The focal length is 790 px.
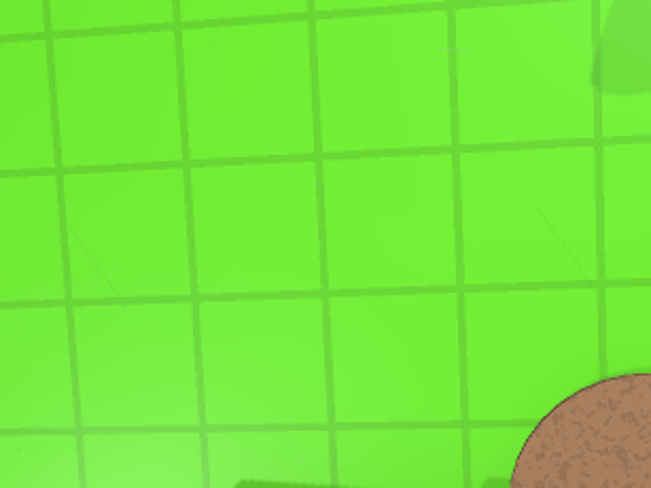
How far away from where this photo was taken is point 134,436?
0.30 m

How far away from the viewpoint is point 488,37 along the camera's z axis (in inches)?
10.79

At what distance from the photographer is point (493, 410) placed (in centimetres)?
27.3

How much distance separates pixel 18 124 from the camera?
12.14 inches

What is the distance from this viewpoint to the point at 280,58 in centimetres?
28.9
